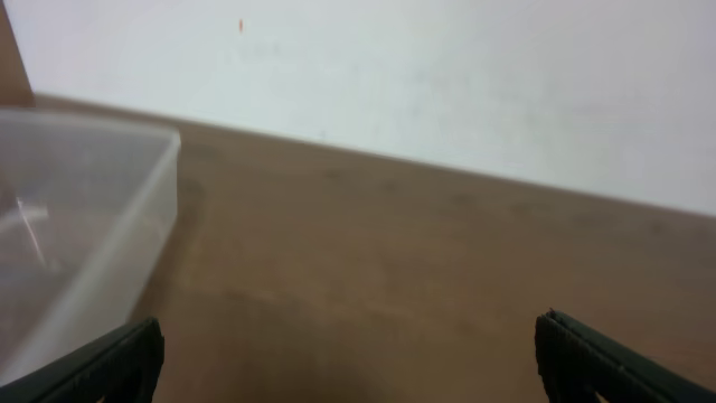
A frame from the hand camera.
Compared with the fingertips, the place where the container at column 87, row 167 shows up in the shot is higher.
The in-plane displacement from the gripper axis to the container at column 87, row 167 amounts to 11.4 inches to the left and 2.5 inches down.
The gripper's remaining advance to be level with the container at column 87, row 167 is 11.4 inches.
